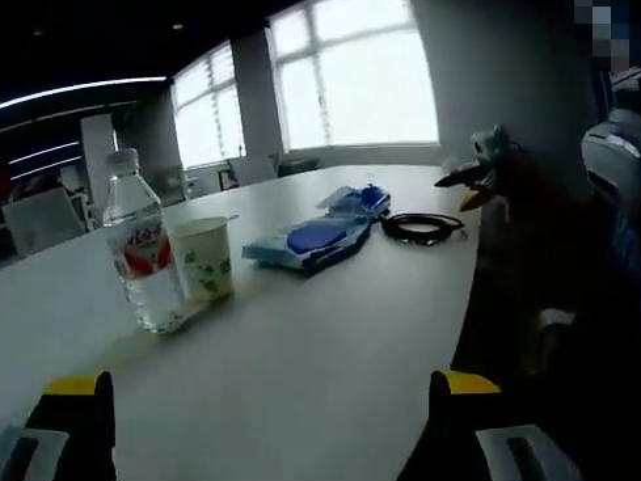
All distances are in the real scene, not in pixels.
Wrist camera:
spatial distance pixel (384, 264) to pixel (130, 327) ... 320 mm
range to pixel (378, 463) ... 113 mm
est. distance pixel (372, 100) to pixel (365, 344) ... 2687 mm
